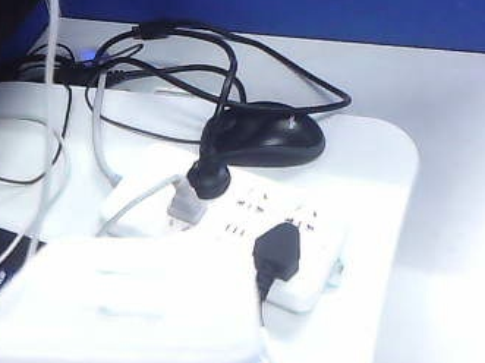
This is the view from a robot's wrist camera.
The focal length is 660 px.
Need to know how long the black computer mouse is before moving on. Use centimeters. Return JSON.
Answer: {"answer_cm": 9.7}
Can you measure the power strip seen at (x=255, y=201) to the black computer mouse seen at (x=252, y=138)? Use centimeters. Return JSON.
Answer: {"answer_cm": 7.2}
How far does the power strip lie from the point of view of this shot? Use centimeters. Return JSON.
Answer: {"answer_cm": 53.1}
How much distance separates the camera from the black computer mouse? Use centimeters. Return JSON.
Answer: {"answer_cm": 58.2}
